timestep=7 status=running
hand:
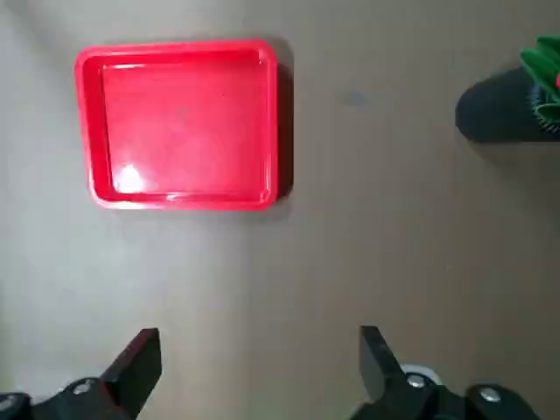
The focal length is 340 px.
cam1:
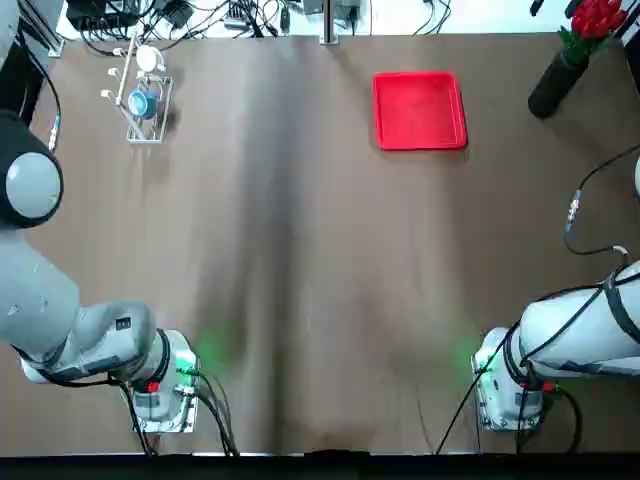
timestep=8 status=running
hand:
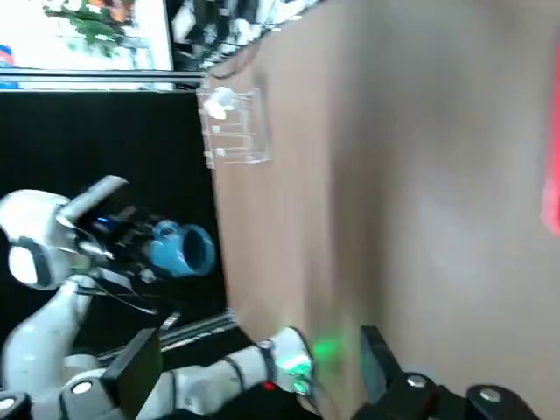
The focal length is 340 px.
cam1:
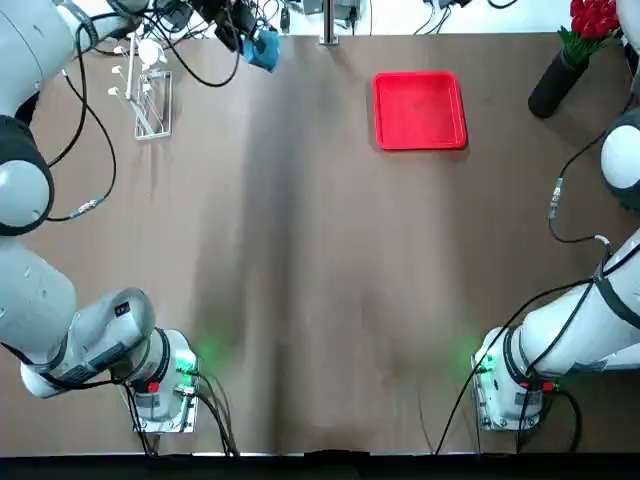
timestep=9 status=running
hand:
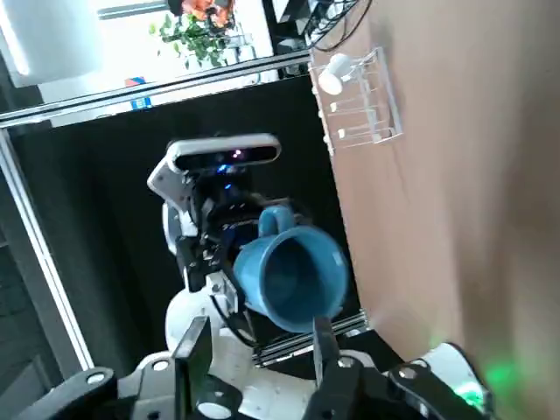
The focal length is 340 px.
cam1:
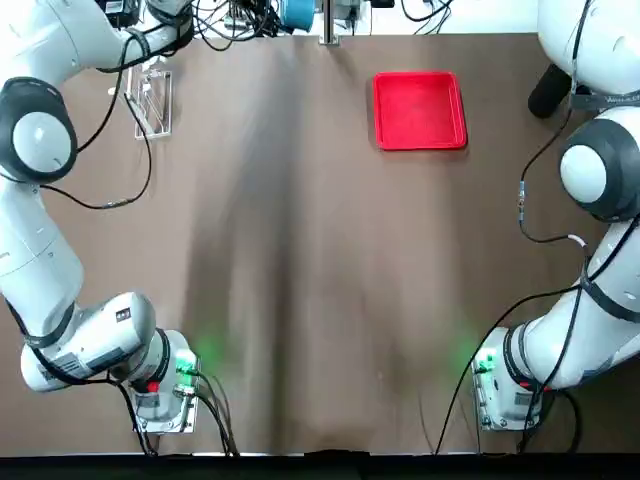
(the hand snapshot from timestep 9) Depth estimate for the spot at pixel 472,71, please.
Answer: roughly 23.6in
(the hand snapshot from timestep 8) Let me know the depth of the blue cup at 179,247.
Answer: roughly 18.1in
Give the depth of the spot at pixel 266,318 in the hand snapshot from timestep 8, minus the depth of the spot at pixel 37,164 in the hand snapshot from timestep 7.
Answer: 27.9in
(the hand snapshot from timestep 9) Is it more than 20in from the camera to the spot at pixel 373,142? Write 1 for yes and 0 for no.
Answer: 1
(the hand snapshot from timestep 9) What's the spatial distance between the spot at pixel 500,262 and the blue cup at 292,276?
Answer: roughly 21.2in
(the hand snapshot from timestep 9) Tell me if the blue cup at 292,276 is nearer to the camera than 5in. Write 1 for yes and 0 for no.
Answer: 0
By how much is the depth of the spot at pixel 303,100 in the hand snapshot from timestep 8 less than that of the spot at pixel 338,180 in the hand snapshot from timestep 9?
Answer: 19.8in
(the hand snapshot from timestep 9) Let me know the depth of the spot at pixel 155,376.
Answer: roughly 4.0in
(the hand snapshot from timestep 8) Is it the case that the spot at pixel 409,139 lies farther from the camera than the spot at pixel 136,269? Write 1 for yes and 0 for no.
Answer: 1
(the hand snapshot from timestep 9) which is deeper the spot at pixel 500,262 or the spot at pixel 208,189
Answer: the spot at pixel 500,262
